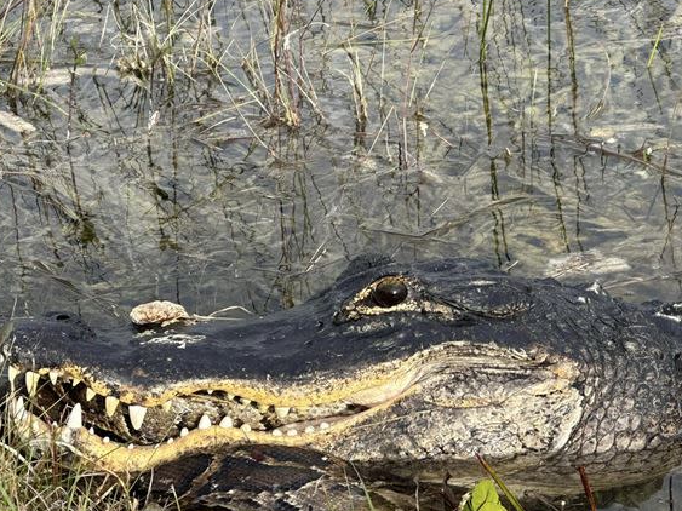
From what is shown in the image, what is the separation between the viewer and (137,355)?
413 cm

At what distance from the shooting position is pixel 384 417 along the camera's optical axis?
4.37 meters

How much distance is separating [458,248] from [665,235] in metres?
0.99

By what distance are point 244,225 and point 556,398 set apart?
212 cm

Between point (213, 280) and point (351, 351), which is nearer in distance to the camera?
point (351, 351)

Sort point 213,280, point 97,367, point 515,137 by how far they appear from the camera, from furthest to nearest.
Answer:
1. point 515,137
2. point 213,280
3. point 97,367

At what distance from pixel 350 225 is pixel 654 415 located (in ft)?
6.36

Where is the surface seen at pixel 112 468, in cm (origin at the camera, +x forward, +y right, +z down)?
(413, -75, 70)

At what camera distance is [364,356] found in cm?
425

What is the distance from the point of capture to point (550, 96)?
23.0ft

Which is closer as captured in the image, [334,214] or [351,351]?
[351,351]

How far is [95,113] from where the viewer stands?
273 inches

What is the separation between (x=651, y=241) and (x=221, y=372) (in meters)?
2.66

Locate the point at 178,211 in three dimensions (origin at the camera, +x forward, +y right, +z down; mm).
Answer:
(6202, -803, -219)

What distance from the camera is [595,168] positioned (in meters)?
6.51

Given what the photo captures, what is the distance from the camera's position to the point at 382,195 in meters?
6.31

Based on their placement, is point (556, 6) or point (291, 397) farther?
point (556, 6)

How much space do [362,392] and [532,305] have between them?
0.70 metres

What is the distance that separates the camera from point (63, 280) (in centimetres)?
564

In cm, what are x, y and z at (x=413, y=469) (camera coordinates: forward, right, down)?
(445, 26, 76)

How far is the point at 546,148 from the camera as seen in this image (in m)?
6.65

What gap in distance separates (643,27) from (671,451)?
365 cm

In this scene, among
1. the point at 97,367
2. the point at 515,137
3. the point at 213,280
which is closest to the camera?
the point at 97,367
